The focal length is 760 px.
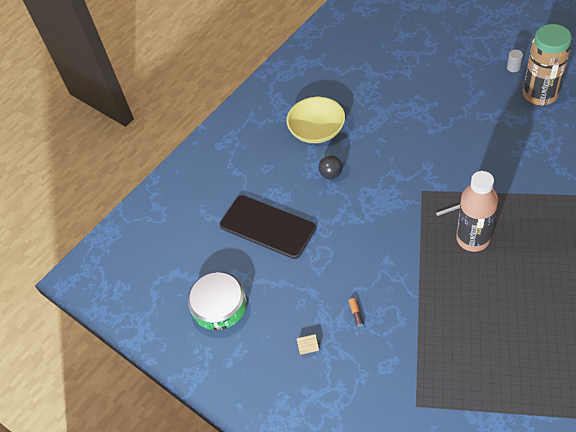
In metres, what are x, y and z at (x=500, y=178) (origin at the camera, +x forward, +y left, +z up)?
(1.225, -0.344, 0.060)

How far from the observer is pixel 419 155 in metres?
1.270

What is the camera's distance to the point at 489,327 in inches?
42.56

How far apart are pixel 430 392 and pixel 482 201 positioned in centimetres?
27.3

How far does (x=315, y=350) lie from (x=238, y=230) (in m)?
0.243

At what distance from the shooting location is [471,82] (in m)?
1.350

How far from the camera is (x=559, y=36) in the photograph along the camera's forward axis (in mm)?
1201

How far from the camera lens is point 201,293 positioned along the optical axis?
1.127m

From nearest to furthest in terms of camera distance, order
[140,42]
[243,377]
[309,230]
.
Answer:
[243,377], [309,230], [140,42]

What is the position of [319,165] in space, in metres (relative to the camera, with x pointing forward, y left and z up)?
(1.247, -0.052, 0.084)

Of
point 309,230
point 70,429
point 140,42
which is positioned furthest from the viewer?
point 140,42

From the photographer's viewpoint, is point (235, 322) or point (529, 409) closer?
point (529, 409)

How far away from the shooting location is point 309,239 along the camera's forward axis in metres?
1.195

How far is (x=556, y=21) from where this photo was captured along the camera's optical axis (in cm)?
141.2

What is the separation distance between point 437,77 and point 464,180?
235mm

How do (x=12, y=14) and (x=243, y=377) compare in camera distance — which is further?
(x=12, y=14)

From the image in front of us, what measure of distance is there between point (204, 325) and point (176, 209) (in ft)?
0.767

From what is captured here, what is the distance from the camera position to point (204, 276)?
1.144 metres

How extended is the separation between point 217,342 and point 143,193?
318mm

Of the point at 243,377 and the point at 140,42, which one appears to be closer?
the point at 243,377

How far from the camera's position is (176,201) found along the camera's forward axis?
4.177 ft

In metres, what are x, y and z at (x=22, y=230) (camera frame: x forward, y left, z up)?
(2.057, 0.720, -0.040)

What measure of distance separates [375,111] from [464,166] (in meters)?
0.194
